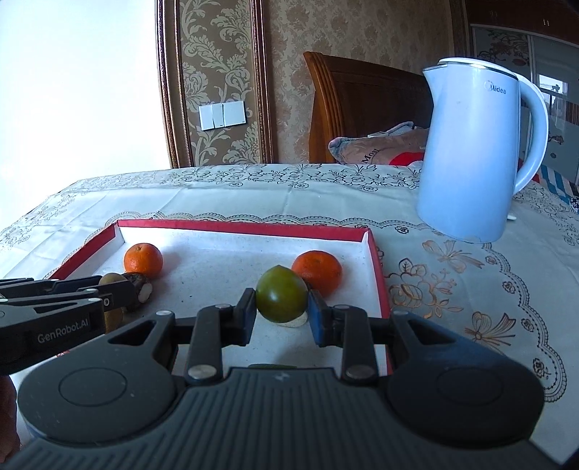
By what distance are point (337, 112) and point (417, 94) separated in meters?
0.878

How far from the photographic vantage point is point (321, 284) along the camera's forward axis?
0.212 metres

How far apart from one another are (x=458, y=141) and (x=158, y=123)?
0.857 meters

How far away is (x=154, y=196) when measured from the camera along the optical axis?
1.542 feet

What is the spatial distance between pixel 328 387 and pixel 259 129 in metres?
1.051

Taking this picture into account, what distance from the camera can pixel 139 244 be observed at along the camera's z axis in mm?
257

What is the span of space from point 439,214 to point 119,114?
3.065 ft

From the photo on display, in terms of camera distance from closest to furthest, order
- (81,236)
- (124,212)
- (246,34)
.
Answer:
(81,236) → (124,212) → (246,34)

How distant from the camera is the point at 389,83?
4.252 ft

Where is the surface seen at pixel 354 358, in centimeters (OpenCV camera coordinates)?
(1.9, 3.4, 6.2)

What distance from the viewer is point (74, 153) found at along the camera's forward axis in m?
0.715

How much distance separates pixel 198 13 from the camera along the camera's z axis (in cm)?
68.0

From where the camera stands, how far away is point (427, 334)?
73 mm

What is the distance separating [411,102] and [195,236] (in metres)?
1.706

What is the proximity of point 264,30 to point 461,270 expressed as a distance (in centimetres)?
104.9

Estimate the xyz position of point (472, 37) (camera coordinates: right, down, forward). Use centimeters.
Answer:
(238.5, -238.1, 205.3)

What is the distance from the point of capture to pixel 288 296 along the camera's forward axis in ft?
0.435

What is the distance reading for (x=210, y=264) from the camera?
0.278 meters

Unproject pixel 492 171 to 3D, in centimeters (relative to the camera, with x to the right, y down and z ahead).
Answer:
(26.0, -7.0, 25.1)

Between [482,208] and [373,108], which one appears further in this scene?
[373,108]

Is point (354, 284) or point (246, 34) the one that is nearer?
point (354, 284)

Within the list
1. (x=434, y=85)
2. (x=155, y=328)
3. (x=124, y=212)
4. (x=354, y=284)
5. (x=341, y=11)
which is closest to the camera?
(x=155, y=328)

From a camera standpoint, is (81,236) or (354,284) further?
(81,236)
